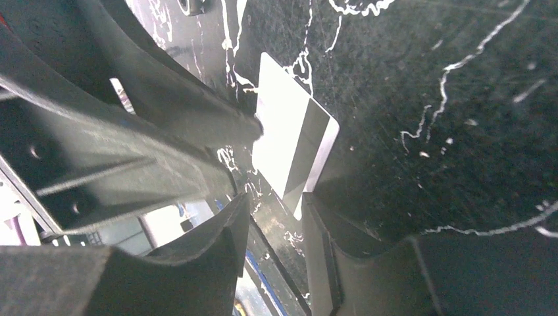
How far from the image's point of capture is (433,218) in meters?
0.089

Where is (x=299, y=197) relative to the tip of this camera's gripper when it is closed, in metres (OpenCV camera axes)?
(0.013, 0.002, 0.013)

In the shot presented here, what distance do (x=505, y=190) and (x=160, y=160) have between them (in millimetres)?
114

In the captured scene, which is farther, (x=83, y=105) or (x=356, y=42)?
(x=83, y=105)

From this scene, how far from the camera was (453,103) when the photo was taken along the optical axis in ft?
0.229

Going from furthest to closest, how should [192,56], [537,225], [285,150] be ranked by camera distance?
[192,56], [285,150], [537,225]

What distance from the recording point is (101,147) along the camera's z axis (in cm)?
11.6

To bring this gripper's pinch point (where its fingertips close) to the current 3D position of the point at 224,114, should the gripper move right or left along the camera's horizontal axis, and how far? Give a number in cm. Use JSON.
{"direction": "left", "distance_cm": 2.9}

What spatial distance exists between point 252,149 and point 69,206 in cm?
10.3

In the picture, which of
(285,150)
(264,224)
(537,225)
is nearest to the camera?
(537,225)

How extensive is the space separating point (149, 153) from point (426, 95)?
0.101 meters

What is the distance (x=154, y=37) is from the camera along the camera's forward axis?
0.283 meters

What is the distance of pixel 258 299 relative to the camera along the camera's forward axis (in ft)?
1.305

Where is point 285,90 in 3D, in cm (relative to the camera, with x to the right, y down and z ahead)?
(0.3, -3.2, 12.9)

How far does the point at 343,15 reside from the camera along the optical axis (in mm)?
86

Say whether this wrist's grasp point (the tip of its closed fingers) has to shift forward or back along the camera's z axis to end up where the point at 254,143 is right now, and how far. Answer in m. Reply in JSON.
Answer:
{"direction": "forward", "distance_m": 0.034}

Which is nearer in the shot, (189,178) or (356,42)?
(356,42)

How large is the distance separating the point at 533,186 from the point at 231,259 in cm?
8.6

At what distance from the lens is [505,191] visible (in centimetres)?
6.8

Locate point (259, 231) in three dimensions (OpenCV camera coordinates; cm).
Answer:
(-1.9, 6.7, 27.3)

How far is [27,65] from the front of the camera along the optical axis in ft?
0.333

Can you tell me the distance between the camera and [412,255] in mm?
37

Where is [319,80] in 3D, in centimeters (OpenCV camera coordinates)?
(1.5, -3.0, 10.7)

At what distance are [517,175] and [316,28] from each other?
0.236 ft

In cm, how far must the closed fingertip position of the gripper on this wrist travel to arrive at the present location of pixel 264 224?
9.4

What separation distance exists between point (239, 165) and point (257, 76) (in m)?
0.098
